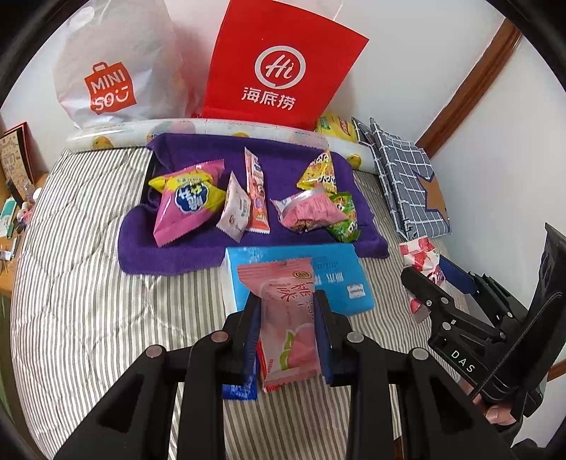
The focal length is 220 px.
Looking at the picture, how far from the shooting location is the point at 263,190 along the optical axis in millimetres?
294

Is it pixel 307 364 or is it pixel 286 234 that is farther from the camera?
pixel 286 234

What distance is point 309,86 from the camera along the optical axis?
31.3cm

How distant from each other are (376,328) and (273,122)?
0.400 metres

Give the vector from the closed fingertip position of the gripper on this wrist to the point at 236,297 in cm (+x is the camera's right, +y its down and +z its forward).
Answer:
(-4.3, 1.4, 4.9)

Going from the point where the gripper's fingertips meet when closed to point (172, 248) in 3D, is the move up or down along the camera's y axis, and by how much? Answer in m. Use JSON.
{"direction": "up", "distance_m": 0.027}

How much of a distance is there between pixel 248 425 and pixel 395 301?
11.26 inches

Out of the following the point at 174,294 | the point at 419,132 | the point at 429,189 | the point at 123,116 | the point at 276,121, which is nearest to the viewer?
the point at 174,294

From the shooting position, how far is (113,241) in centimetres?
20.8

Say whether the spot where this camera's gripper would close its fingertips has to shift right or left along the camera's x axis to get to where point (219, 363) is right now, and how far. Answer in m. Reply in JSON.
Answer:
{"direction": "left", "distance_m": 0.023}

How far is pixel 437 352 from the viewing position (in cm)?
10.3

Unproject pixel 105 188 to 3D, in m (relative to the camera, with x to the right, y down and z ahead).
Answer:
(-0.269, -0.077, 0.231)

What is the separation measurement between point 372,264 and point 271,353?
0.276 metres

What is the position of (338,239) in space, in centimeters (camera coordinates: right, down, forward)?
(7.2, -0.2, 30.4)

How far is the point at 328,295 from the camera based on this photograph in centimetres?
21.1

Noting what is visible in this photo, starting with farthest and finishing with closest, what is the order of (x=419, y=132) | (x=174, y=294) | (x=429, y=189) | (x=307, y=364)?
(x=419, y=132) > (x=429, y=189) > (x=174, y=294) > (x=307, y=364)

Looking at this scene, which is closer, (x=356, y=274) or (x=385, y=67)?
(x=356, y=274)

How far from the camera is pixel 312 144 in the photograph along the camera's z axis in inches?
15.00

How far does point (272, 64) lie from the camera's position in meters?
0.269

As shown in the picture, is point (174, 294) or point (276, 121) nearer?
point (174, 294)

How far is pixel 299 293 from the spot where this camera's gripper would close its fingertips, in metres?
0.018

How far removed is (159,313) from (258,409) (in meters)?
0.147

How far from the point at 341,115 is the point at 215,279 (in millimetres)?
523

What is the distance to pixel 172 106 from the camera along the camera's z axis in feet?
0.921

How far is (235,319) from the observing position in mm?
89

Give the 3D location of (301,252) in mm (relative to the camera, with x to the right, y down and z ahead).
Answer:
(15, 12, 227)

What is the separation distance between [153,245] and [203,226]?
72 millimetres
